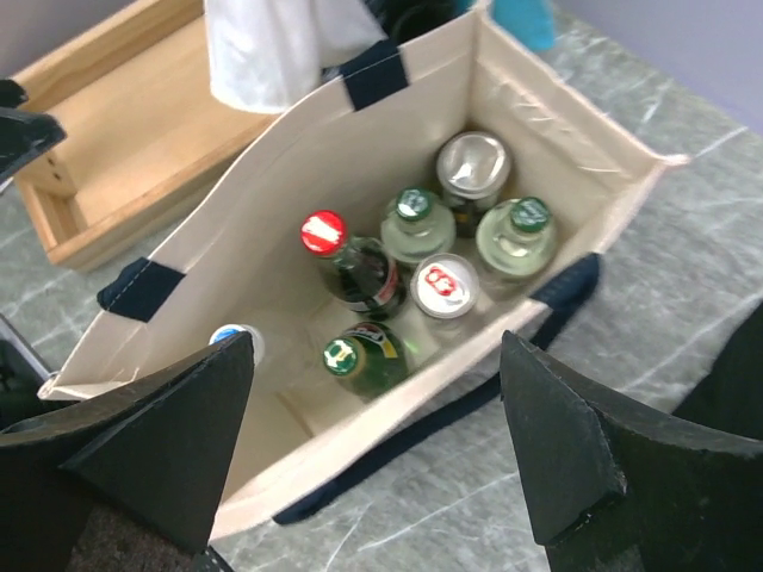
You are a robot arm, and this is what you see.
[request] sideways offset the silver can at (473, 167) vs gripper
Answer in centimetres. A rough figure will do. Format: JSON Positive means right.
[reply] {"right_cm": 7}
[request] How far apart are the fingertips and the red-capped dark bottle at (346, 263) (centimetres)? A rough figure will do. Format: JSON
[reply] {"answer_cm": 15}
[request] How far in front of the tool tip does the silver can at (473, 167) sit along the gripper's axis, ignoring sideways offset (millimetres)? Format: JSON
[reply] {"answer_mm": 220}
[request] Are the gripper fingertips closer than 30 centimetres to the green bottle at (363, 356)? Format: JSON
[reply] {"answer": true}
